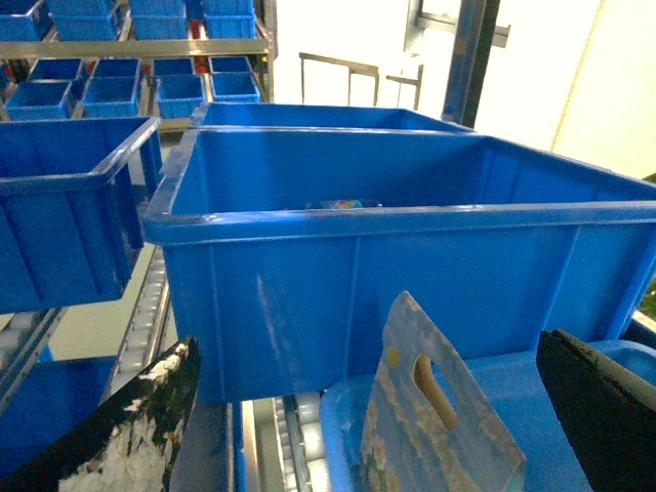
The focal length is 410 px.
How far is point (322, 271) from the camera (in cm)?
29.4
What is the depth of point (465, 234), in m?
0.312
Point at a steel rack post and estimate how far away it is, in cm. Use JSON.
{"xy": [466, 62], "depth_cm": 76.2}
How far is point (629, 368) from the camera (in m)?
0.392
